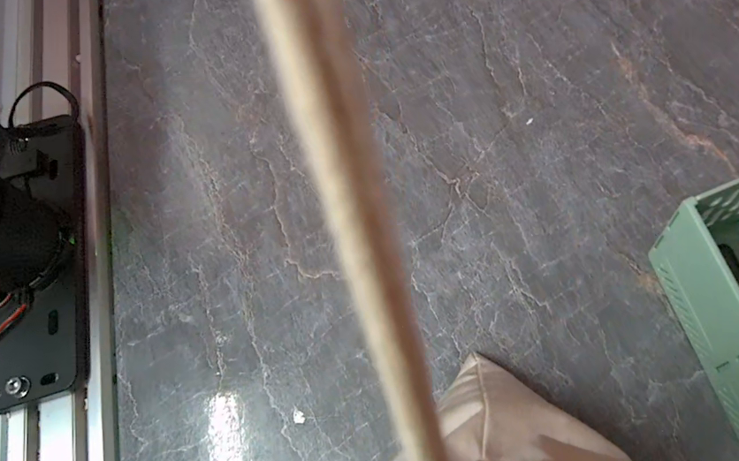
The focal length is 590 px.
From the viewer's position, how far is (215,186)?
1.540 feet

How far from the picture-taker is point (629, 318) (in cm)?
37.1

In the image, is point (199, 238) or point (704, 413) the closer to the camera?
point (704, 413)

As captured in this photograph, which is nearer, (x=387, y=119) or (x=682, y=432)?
(x=682, y=432)

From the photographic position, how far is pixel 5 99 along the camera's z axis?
53.1cm

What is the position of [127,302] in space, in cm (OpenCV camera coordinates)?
(-15.9, 4.5, 45.1)

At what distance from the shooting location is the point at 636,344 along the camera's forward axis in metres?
0.365

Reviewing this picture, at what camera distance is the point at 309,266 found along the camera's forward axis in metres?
0.432

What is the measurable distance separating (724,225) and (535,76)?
17.6 centimetres

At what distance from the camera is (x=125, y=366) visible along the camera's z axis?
0.435 meters

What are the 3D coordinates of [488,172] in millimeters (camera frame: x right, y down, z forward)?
(90, -40, 428)

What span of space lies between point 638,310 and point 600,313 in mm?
26

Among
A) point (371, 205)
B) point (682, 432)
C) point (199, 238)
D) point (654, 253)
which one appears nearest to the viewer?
point (371, 205)

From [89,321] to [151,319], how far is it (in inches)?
1.62

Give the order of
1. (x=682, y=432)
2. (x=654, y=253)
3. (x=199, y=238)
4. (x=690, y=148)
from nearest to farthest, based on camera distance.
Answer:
(x=682, y=432) < (x=654, y=253) < (x=690, y=148) < (x=199, y=238)

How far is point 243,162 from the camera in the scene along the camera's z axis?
472 mm

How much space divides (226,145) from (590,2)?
12.17 inches

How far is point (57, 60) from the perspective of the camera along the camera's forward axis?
0.537 metres

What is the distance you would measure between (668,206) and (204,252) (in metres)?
0.331

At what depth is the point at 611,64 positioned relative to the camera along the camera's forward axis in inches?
17.24

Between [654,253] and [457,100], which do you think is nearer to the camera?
[654,253]

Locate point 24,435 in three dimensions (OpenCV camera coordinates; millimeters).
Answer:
(-209, 119, 429)

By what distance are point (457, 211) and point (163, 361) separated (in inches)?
8.52
